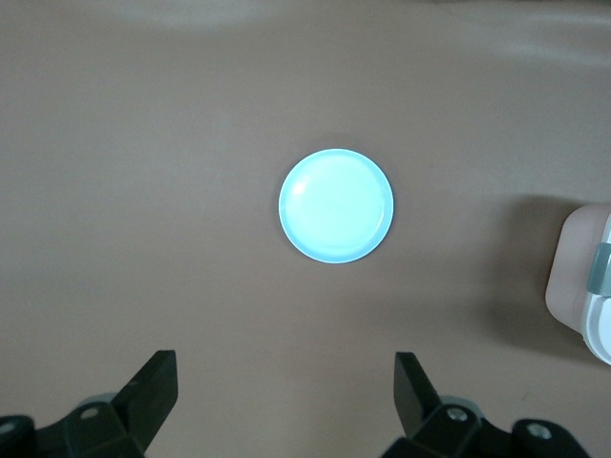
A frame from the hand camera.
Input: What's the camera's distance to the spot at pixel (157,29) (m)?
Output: 0.619 m
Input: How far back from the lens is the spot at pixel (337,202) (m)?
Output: 0.613 m
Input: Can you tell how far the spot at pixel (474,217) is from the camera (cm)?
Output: 60.9 cm
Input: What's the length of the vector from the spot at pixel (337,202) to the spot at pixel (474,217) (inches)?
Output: 9.0 in
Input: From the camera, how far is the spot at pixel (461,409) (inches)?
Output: 4.3 in
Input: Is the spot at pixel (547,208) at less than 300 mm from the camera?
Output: No
